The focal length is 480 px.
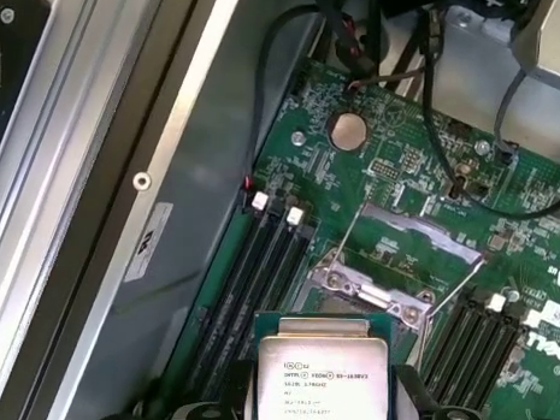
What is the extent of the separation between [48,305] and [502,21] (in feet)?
0.879

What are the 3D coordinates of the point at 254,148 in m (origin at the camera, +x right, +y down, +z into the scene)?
(-0.013, -0.032, 0.249)

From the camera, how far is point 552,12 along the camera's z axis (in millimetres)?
176

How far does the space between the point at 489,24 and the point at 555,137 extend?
0.074 metres

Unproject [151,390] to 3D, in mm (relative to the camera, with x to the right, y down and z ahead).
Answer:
(-77, 107, 278)

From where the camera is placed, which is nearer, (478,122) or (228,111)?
(228,111)

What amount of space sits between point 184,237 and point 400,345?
0.452 feet

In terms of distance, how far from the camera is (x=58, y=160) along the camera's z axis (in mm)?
312

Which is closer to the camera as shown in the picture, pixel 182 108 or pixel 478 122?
pixel 182 108

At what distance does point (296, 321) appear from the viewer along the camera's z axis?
148 mm

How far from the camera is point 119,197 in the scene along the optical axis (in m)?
0.124

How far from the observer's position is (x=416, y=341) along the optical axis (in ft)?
0.855

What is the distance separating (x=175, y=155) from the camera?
0.125m

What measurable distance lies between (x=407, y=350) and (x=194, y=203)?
14.8cm

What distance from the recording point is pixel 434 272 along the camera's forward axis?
0.858 ft

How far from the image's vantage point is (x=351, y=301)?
26.1 cm

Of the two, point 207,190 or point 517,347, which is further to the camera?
point 517,347
